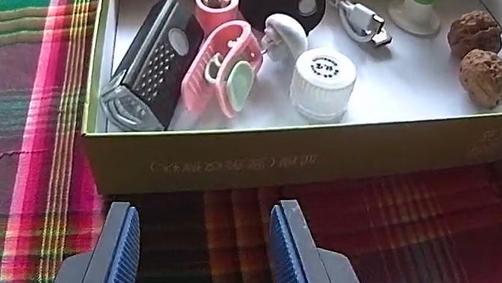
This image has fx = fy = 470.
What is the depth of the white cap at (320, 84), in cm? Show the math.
Real size ≈ 2.6 cm
Endpoints: (291, 77), (352, 92)
Size in pixels = sqrt((352 - 291)^2 + (92 - 77)^2) = 63 px
Depth = focal length * real size / size in pixels = 470 * 2.6 / 63 = 19.4 cm
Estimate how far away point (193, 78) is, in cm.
19.1
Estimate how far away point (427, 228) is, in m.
0.160
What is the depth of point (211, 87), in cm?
19.4
